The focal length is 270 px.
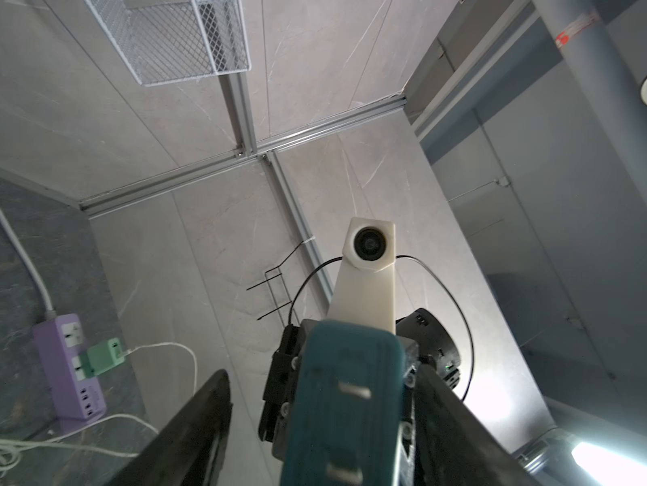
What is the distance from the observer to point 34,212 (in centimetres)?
48.3

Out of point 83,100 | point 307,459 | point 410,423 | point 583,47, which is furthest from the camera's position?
point 583,47

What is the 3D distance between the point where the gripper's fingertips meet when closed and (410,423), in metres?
0.05

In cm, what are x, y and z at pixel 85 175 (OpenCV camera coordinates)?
(-51.6, -13.8, 58.2)

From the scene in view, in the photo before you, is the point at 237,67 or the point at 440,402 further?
the point at 237,67

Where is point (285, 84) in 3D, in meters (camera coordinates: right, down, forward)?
(-0.085, -0.332, 0.595)

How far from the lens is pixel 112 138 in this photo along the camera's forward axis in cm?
52.7

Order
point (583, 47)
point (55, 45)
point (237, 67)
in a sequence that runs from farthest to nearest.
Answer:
point (583, 47) → point (55, 45) → point (237, 67)

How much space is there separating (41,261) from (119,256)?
9.29 inches

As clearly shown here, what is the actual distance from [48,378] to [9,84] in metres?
0.39

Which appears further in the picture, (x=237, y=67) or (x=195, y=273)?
(x=195, y=273)

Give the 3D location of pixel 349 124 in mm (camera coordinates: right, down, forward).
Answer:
(81, -352, 849)

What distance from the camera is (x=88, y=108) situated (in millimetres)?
446

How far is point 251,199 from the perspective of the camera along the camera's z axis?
77.7 cm

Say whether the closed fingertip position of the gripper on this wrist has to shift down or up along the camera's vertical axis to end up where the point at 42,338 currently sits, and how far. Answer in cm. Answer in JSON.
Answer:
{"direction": "down", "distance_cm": 8.3}

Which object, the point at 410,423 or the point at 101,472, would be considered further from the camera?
the point at 101,472

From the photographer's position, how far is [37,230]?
18.78 inches

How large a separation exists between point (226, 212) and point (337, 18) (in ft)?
1.67

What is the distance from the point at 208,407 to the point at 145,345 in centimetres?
74.4

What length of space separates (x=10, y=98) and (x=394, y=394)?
60.1 cm

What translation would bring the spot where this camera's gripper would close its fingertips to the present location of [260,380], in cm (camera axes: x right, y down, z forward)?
(-16.2, 28.0, 60.9)

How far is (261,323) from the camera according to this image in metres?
0.73

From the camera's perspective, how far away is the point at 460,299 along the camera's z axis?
0.82 metres

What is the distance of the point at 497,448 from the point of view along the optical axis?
6.3cm

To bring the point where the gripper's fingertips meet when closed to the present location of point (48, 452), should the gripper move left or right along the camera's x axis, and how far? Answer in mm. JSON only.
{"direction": "left", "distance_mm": 360}

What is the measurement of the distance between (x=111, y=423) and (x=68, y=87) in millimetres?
520

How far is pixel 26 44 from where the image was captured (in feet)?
1.08
